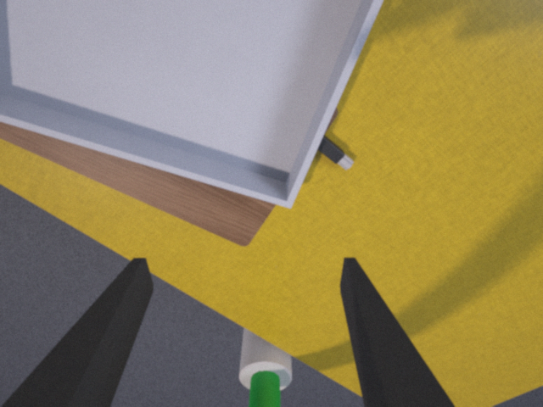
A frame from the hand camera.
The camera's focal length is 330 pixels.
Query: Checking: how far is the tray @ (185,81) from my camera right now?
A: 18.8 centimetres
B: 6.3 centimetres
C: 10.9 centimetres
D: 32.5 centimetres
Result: D
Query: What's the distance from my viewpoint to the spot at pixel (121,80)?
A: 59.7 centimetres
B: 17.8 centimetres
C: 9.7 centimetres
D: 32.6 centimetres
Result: D
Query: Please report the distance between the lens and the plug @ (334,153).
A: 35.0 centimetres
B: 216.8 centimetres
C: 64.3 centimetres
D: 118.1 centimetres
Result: A
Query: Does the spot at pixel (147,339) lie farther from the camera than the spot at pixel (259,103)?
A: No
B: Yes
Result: B
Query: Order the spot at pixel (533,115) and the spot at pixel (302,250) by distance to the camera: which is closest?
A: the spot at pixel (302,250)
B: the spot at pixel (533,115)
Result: B
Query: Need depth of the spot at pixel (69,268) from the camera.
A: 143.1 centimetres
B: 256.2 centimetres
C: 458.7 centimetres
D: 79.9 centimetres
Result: A
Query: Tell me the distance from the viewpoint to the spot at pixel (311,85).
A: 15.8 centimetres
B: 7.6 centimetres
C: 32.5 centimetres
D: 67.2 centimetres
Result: C
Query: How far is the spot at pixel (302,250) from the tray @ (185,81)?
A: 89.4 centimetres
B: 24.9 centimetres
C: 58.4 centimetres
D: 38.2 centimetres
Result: B
